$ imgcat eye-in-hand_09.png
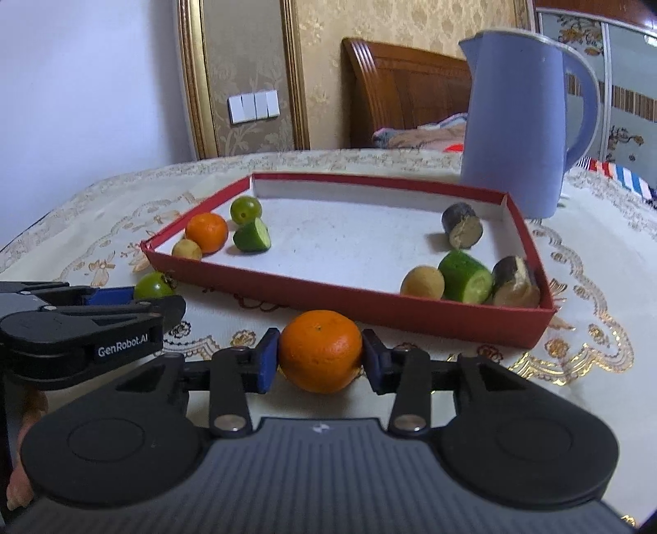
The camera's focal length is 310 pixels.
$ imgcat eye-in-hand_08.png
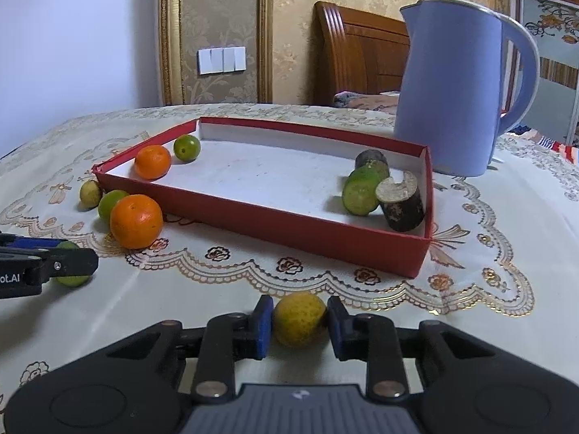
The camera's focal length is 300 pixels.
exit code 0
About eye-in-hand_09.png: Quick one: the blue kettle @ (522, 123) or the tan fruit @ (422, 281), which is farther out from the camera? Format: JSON {"result": "blue kettle"}
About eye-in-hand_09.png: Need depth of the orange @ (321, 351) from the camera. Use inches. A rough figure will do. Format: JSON {"result_in": 5}
